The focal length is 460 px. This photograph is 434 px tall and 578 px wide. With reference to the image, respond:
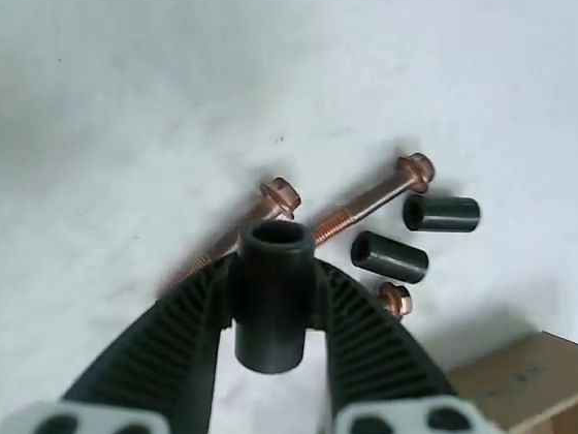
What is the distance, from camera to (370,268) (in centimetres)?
22.4

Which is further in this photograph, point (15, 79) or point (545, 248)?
point (545, 248)

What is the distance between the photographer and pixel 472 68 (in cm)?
24.9

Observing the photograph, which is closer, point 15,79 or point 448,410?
point 448,410

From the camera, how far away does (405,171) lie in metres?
0.230

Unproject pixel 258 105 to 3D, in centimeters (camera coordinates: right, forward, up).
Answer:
(-1.4, 20.7, 4.9)

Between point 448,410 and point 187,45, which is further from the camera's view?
point 187,45

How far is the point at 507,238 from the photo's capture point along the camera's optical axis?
268 mm

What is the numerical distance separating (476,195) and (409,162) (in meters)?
0.054

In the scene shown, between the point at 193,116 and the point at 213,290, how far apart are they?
101 millimetres

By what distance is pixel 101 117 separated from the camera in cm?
18.3

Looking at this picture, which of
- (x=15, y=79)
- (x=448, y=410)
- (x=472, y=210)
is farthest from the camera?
(x=472, y=210)

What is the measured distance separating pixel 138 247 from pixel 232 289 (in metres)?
0.083

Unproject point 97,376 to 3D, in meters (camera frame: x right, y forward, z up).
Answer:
(-0.036, 0.088, -0.030)

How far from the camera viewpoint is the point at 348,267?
0.233 m

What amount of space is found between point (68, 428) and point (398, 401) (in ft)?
0.179

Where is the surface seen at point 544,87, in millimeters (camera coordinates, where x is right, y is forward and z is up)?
(147, 270, 74)

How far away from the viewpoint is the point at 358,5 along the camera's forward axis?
220 mm

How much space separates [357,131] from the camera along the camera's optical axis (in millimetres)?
227

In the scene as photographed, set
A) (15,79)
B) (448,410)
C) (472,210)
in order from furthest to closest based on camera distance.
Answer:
1. (472,210)
2. (15,79)
3. (448,410)

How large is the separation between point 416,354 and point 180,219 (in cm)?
12.9

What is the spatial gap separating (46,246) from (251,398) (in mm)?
112

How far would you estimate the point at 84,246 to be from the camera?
18.6 centimetres
